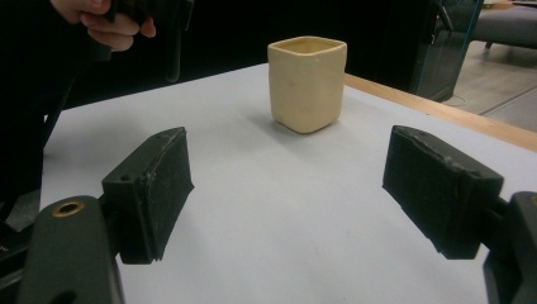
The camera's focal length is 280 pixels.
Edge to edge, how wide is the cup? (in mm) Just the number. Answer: 101
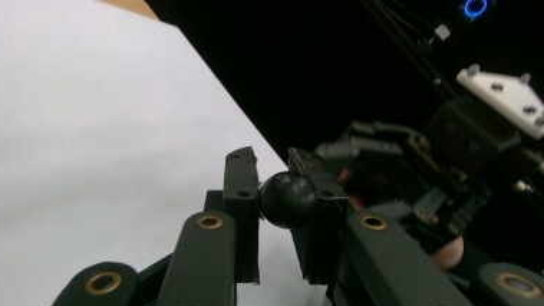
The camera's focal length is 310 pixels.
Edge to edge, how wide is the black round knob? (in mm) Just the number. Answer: 15
